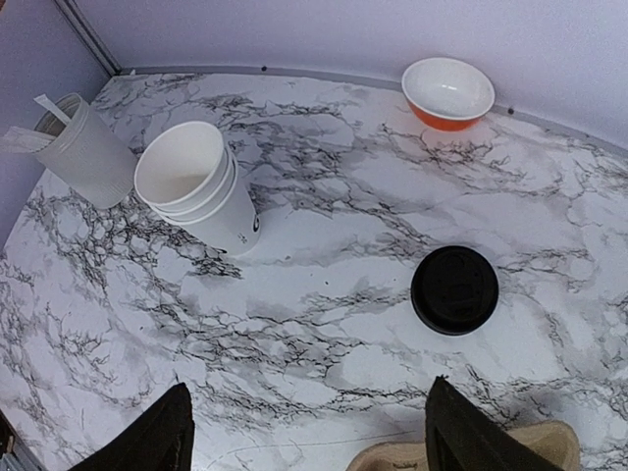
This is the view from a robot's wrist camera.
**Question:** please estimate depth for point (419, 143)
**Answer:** About 0.402 m

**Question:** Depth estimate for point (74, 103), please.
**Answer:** About 0.391 m

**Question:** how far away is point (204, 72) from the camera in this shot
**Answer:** About 0.563 m

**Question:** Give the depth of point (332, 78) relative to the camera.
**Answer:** About 0.484 m

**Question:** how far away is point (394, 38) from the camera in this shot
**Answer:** About 0.401 m

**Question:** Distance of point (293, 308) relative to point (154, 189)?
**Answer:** About 0.181 m

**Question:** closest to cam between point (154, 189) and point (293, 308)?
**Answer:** Point (154, 189)

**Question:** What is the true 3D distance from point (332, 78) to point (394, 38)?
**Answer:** About 0.119 m

